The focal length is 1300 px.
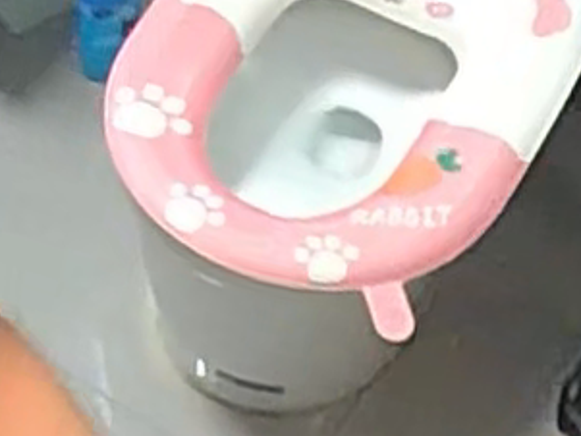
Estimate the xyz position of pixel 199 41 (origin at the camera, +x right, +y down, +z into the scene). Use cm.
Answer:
(-9.0, -17.4, 128.6)

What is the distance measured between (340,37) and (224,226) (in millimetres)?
305

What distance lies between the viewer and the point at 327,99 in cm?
137.8

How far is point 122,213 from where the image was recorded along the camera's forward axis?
1532 millimetres

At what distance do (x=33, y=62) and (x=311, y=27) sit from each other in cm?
45.9

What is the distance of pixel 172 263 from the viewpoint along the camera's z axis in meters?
1.52

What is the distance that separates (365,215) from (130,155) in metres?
0.22

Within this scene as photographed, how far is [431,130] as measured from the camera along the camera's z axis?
121.7 cm

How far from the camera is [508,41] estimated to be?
4.141 ft

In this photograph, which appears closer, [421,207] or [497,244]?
[421,207]

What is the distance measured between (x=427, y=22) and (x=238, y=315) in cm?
42.3

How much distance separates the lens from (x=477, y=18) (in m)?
1.27

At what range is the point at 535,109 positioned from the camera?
127.9 centimetres

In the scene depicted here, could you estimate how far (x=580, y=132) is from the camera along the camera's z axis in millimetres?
1524

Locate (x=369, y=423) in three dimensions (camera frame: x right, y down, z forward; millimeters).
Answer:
(89, 236, 1499)

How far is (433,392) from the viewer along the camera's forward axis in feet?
4.89

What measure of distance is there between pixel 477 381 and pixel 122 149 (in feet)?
1.77

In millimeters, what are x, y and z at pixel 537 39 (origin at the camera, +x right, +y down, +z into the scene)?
(225, -164, 1246)

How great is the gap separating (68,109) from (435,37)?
55.3 centimetres
